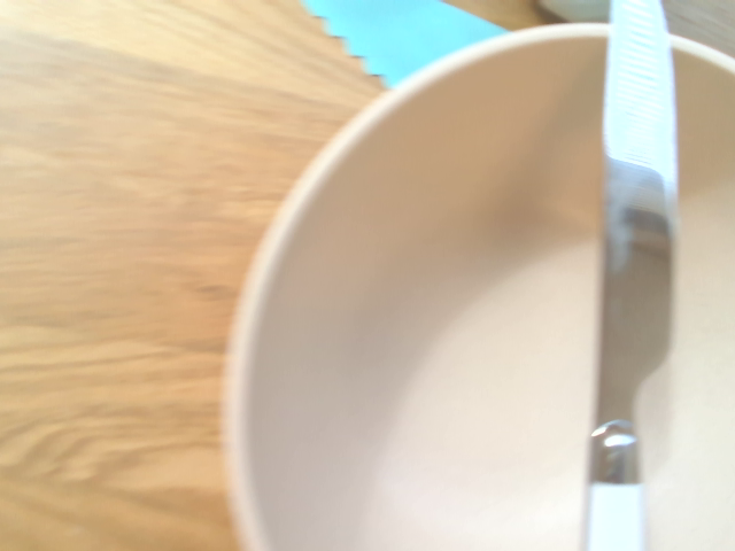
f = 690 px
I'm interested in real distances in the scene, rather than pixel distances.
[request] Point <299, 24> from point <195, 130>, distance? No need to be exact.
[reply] 2 inches
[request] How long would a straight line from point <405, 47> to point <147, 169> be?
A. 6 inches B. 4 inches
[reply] B.
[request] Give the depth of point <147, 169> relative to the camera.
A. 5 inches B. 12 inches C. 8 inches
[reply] C.
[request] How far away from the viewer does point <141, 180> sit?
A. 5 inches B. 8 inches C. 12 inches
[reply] B.
